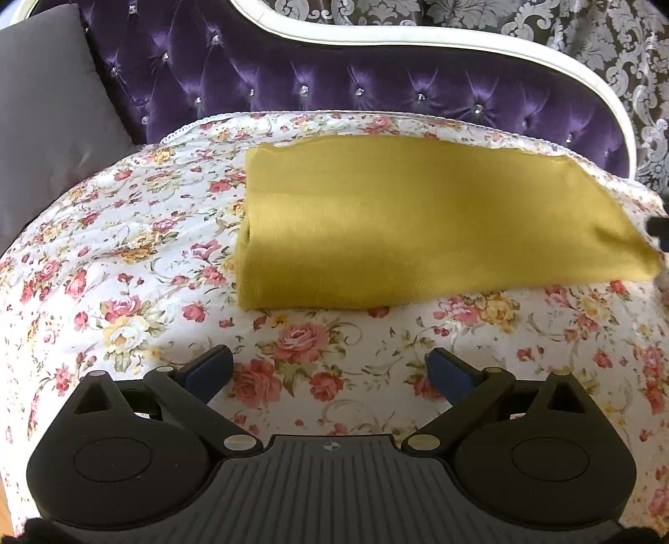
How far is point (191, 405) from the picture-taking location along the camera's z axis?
0.237 feet

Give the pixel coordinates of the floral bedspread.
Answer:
(126, 260)

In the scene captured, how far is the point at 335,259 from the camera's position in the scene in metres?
0.186

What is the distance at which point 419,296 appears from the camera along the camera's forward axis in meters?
0.168

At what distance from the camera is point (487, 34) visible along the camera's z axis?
341mm

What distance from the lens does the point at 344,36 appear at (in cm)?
39.7

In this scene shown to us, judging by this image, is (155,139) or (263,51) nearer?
(263,51)

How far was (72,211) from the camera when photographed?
10.14 inches

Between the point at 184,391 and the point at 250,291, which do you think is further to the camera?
the point at 250,291

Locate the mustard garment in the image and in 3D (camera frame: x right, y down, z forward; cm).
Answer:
(418, 222), at (6.5, -4.2, 21.8)

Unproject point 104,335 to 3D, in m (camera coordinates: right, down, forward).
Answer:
(-0.129, 0.032, 0.143)

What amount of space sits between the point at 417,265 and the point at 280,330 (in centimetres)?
9.0

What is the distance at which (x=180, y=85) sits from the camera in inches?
16.49

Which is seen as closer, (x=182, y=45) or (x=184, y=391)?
(x=184, y=391)

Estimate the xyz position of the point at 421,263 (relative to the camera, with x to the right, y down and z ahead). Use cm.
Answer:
(5.7, -1.0, 18.6)

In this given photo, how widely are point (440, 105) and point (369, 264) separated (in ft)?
1.242

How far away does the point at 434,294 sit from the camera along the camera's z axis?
169 millimetres

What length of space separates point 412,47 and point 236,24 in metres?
0.298

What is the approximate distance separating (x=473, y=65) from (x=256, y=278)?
468 millimetres
